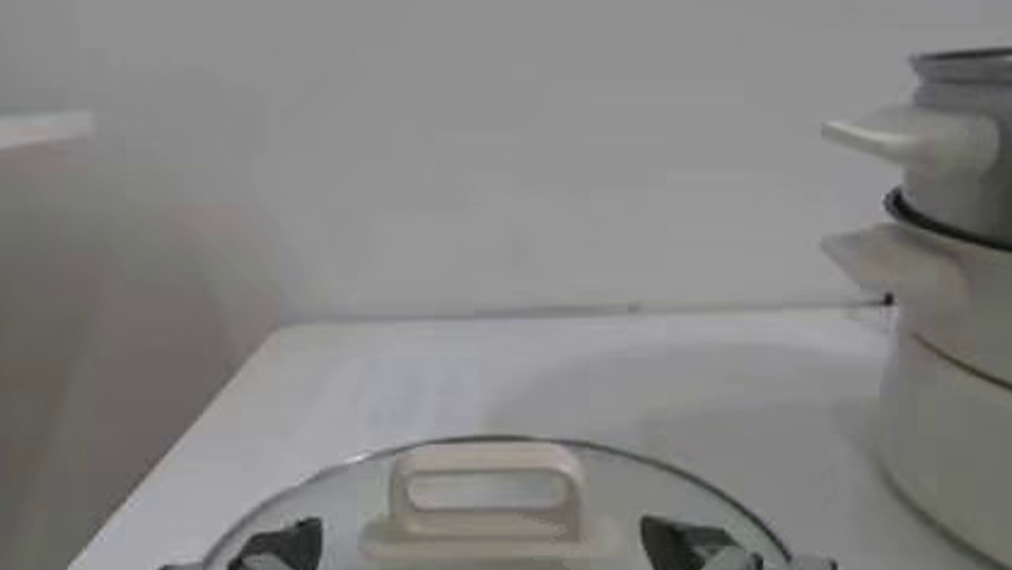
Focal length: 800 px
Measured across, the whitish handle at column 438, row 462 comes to 44 mm.
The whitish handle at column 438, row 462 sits 363 mm from the camera.
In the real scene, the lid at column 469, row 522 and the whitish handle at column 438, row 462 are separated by 33 mm, point to point.
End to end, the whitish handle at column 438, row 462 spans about 86 mm.
